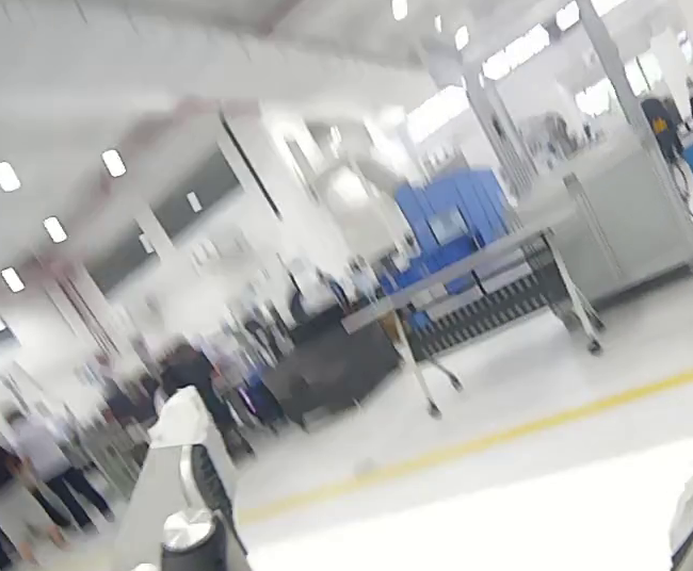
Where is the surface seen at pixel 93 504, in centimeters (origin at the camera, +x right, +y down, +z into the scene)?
(-269.2, 231.0, 552.0)

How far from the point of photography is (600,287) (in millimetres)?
2996

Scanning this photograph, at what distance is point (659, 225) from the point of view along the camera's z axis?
279.2 cm

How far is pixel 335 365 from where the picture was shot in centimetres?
430.9

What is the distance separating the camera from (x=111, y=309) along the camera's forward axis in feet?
23.561

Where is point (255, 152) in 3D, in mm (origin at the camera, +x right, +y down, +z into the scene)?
(-1000, -1525, 6377)

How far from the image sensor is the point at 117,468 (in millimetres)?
5503

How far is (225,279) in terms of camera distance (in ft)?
21.817

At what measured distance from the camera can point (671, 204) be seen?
2747 mm

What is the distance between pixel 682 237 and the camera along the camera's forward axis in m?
2.743

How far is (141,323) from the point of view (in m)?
7.032
